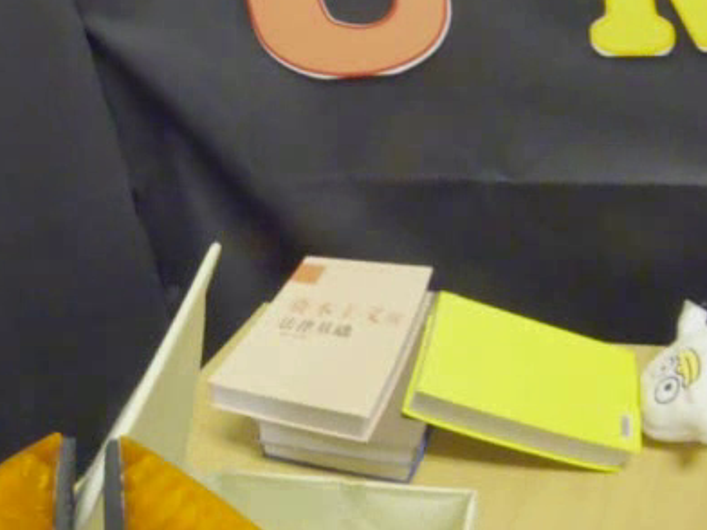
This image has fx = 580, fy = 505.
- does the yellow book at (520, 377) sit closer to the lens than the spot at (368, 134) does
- yes
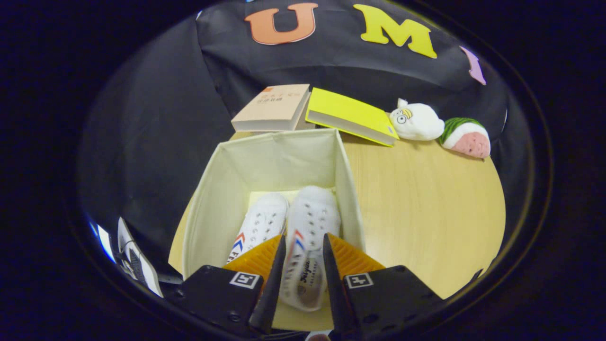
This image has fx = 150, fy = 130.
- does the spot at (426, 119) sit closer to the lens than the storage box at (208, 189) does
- no
